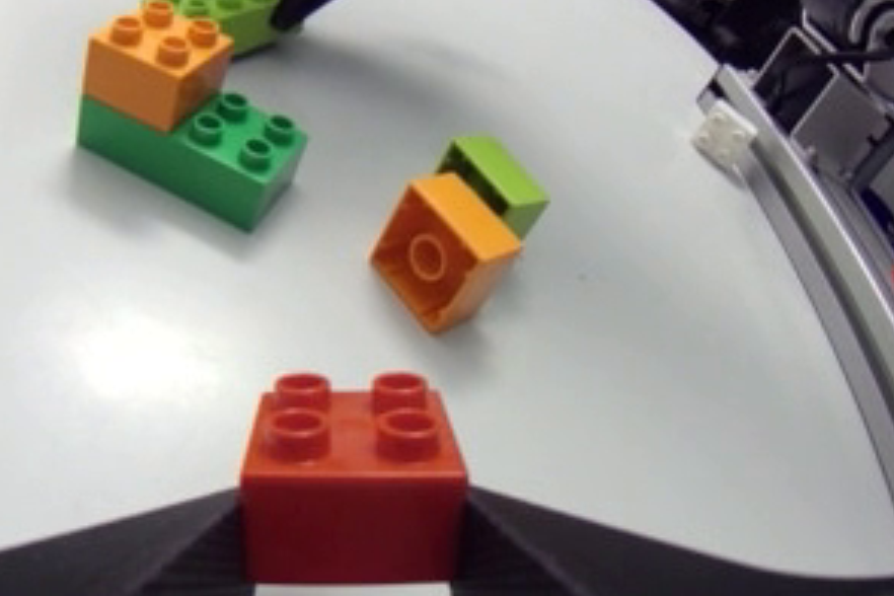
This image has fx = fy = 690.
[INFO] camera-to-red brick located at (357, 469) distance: 0.098 meters
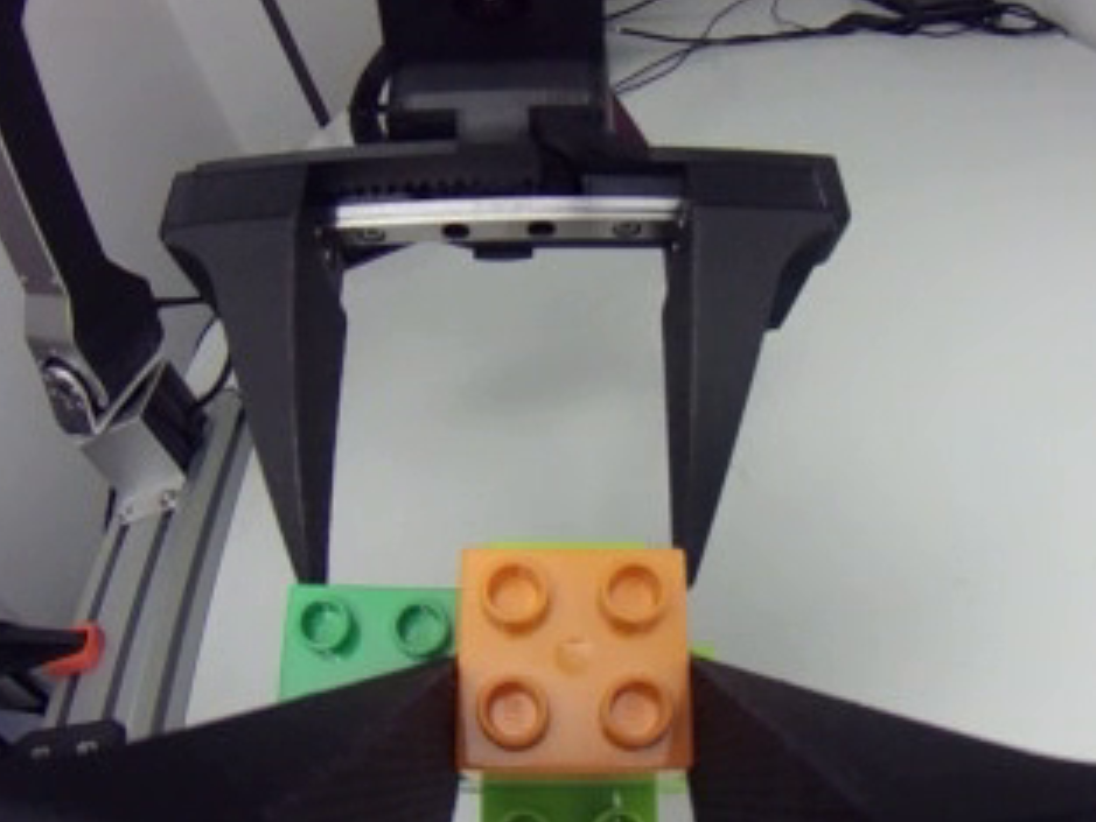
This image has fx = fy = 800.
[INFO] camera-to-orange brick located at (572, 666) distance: 0.109 meters
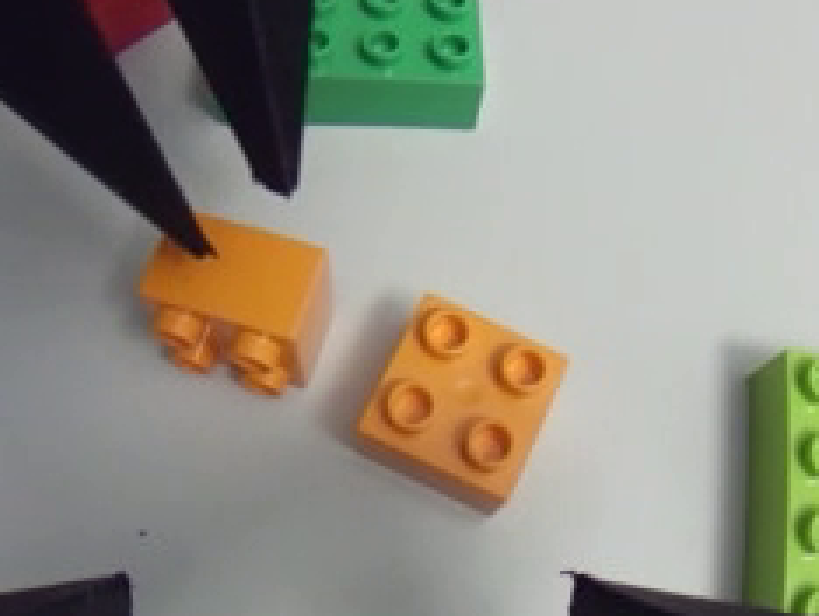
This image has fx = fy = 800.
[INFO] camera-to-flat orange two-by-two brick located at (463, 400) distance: 0.149 meters
